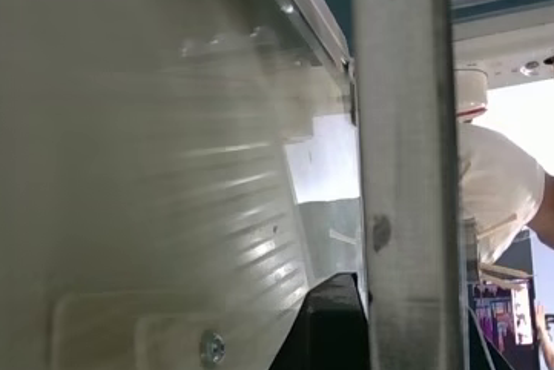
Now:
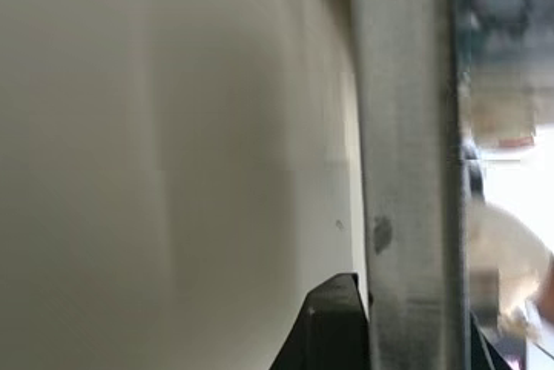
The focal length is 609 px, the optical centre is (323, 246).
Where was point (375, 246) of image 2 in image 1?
on the gripper
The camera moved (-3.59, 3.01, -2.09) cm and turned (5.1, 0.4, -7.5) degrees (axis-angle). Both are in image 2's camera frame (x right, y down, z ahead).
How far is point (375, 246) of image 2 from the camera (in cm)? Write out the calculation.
In image 1: it moves with the camera, so can't triangulate
Depth ≈ 5.8 cm
